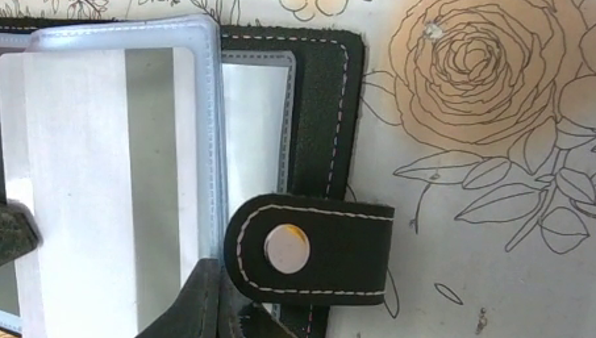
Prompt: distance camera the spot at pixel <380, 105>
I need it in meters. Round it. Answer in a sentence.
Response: Relative to the camera, the spot at pixel <380, 105> sits at a depth of 0.14 m.

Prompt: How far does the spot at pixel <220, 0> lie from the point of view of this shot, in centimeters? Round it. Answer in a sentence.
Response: From where the picture was taken, the spot at pixel <220, 0> is about 16 cm away.

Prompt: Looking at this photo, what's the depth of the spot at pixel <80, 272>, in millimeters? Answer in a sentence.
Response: Looking through the camera, the spot at pixel <80, 272> is about 152 mm away.

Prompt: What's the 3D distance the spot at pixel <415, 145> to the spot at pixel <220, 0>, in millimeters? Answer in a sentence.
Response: From the spot at pixel <415, 145> to the spot at pixel <220, 0> it is 66 mm.

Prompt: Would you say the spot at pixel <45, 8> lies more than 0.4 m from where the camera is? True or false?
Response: False

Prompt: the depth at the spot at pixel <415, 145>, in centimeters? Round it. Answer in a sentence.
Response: The spot at pixel <415, 145> lies at roughly 14 cm from the camera.

